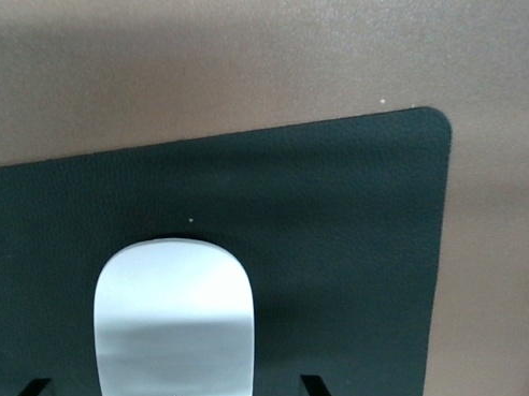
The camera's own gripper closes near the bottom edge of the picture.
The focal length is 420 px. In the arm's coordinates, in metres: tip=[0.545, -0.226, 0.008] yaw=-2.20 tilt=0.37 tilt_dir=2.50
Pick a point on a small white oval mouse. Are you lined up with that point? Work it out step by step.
Small white oval mouse: at (174, 314)
Where the gripper would land: (179, 385)
Gap right in the image: about 0.000 m
Gap up in the image: about 0.034 m
Image right, in the arm's axes = (cos(yaw), sin(yaw)) = (cos(-2.20), sin(-2.20)) = (-0.589, -0.808)
Image up, in the arm's axes = (-sin(yaw), cos(yaw)) = (0.808, -0.589)
Move = gap right * image right + gap up * image up = 0.000 * (-0.589, -0.808) + 0.034 * (0.808, -0.589) = (0.027, -0.020) m
Target = tip + move = (0.545, -0.226) + (0.027, -0.020) = (0.572, -0.246) m
Distance to move = sqrt(0.027^2 + (-0.020)^2) = 0.034 m
Lined up (within 0.02 m)? 0.034 >= 0.02, so no
